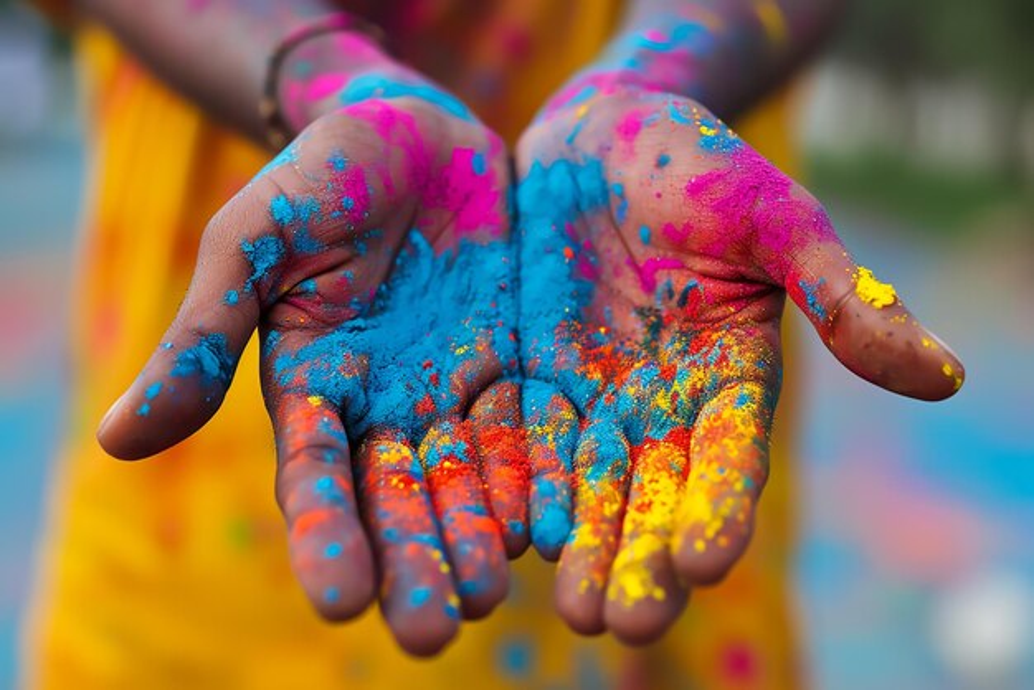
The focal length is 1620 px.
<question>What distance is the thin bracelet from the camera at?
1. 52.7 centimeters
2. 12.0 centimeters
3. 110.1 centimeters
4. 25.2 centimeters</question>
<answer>1.</answer>
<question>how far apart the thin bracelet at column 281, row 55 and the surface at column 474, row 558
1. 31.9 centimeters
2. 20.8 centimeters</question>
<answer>2.</answer>
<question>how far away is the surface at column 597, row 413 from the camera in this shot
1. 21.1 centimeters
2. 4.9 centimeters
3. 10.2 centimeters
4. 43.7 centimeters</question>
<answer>4.</answer>
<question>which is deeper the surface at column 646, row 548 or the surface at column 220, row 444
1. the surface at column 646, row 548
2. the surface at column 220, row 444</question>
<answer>2.</answer>
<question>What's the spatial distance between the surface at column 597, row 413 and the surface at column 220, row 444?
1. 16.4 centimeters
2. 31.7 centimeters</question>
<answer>1.</answer>
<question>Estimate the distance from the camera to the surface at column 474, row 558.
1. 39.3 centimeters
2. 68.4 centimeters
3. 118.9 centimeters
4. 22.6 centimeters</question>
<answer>1.</answer>
